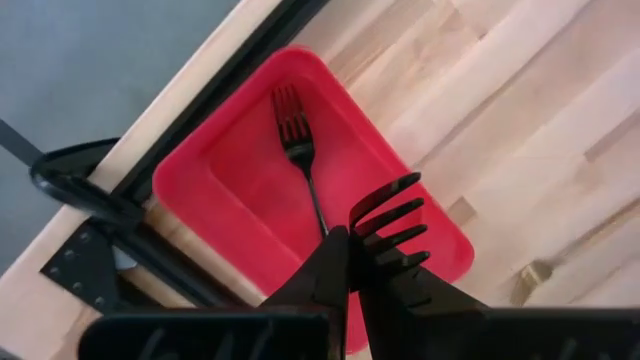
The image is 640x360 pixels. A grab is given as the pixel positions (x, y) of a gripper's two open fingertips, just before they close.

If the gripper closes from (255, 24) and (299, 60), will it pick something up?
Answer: No

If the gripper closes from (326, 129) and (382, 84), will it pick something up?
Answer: Yes

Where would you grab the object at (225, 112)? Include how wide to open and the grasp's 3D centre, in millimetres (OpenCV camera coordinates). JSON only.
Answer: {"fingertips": [[204, 100], [241, 131]], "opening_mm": 30, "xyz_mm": [-64, -43, 208]}

